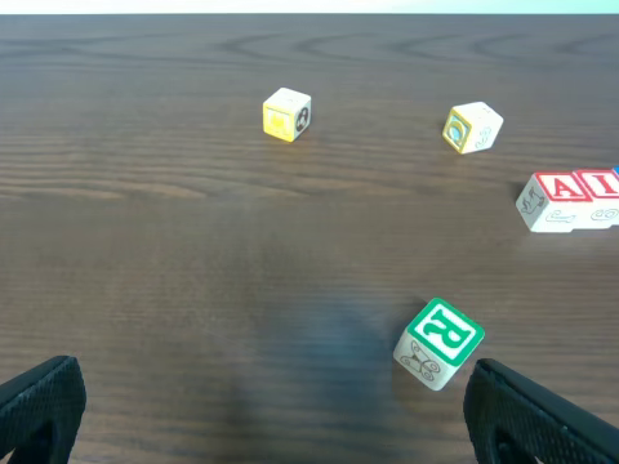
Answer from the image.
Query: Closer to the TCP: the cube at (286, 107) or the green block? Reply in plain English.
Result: The green block is the closer one.
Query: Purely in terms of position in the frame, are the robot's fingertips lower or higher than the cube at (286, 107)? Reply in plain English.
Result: In the frame, the robot's fingertips appear lower than the cube at (286, 107).
